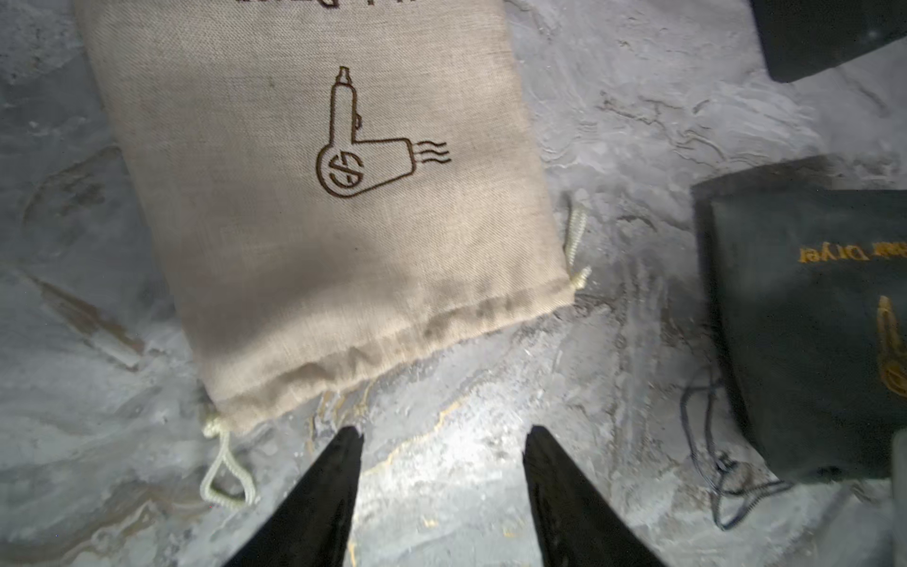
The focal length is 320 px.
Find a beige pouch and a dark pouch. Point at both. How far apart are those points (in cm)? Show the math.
Beige pouch: at (319, 220), depth ≈ 16.3 cm
Dark pouch: at (805, 319), depth ≈ 23.7 cm
Difference across the image ≈ 33.9 cm
Depth difference = 23.7 − 16.3 = 7.4 cm
Total distance = √(difference across the image² + depth difference²) = √(33.9² + 7.4²) = 34.7 cm
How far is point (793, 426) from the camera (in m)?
0.232
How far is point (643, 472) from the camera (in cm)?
23.6
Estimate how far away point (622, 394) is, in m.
0.231
